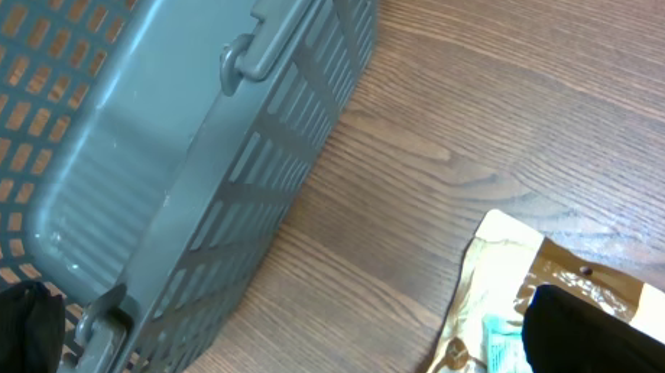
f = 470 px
The forward distance from the fingertips along the gripper's axis to the gray plastic basket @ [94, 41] is 36.2 cm.
With respect to the gripper tips, the lateral displacement of the gray plastic basket is 17.4 cm left.
